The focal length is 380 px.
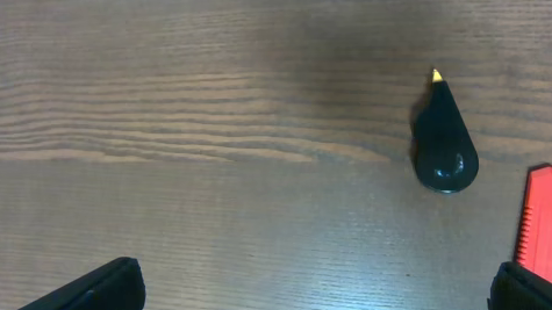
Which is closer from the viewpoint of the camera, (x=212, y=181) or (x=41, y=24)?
(x=212, y=181)

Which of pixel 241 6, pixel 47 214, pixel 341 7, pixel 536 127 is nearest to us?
pixel 536 127

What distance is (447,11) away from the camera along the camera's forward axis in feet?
0.99

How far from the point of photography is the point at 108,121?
376mm

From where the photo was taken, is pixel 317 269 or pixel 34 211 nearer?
pixel 317 269

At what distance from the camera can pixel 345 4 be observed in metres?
0.33

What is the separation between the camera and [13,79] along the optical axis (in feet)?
1.36

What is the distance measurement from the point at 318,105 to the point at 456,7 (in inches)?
5.56

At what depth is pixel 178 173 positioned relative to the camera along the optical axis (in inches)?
13.71

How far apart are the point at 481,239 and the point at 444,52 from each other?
0.15 m

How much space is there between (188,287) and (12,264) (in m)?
0.18

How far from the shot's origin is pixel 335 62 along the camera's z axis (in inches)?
12.67

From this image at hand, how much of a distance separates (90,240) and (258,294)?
0.17 m

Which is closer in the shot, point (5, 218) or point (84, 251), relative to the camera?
point (84, 251)

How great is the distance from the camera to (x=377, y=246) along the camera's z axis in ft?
0.96

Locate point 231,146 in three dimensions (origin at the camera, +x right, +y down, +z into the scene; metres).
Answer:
(-0.038, -0.007, 0.338)

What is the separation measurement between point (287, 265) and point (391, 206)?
9.7 cm

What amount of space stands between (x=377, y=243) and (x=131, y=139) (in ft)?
0.79

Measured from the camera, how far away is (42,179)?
0.39m

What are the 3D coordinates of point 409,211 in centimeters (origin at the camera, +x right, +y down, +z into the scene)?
(10.5, 4.5, 28.8)

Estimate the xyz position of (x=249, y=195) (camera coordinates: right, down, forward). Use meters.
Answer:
(-0.022, 0.035, 0.327)

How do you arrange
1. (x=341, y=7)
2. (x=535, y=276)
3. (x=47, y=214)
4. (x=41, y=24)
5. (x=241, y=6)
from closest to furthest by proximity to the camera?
1. (x=535, y=276)
2. (x=341, y=7)
3. (x=241, y=6)
4. (x=47, y=214)
5. (x=41, y=24)

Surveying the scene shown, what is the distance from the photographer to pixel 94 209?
367 millimetres
